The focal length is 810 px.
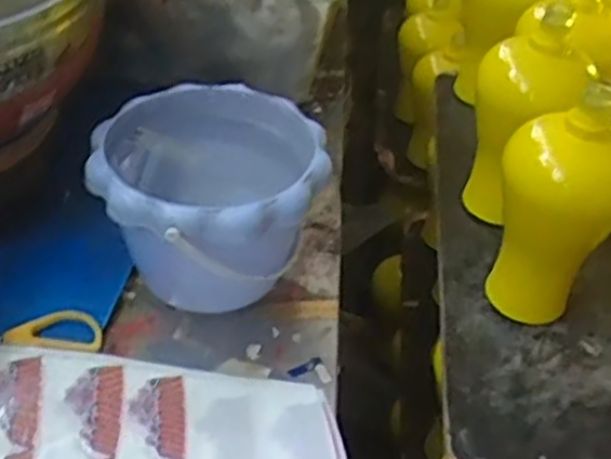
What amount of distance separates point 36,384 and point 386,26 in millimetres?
1428

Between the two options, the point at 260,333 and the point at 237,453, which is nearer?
the point at 237,453

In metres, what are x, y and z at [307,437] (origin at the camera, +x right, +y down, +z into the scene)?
(0.001, 0.130, 0.508)

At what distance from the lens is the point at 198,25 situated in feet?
2.439

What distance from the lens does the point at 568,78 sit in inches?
29.84

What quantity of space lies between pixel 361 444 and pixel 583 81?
584 mm

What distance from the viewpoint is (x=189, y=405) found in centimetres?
51.1

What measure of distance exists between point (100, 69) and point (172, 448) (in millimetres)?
376

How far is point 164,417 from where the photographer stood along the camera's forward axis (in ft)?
1.654

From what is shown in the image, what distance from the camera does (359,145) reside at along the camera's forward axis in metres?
1.293

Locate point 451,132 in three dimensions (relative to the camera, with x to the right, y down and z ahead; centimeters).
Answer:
(17.5, -11.6, 97.6)

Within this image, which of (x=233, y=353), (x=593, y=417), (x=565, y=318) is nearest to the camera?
(x=233, y=353)

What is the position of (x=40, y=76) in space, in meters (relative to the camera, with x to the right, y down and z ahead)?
(-0.167, -0.097, 0.510)

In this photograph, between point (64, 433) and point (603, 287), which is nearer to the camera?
point (64, 433)

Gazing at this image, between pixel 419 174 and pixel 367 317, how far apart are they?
24.2cm

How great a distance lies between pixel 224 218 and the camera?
0.481 m

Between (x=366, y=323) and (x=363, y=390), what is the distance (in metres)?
0.095

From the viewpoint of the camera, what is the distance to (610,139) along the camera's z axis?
59.5 centimetres

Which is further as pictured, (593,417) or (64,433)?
(593,417)

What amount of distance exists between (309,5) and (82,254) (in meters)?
0.286

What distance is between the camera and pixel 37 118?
1.783ft

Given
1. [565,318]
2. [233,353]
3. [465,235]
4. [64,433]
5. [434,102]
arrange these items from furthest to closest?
1. [434,102]
2. [465,235]
3. [565,318]
4. [233,353]
5. [64,433]

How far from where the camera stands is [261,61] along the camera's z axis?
2.386 ft
